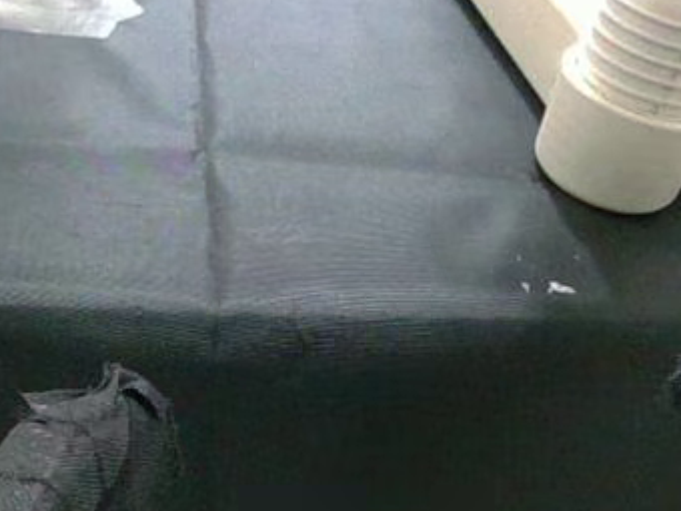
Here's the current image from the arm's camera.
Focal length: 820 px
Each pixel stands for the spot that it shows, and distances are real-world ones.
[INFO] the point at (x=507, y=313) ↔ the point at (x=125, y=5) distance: 207 millimetres
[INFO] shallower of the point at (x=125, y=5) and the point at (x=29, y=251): The point at (x=29, y=251)
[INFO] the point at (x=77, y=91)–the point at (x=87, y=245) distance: 81 millimetres
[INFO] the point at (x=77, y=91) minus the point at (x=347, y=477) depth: 44 millimetres
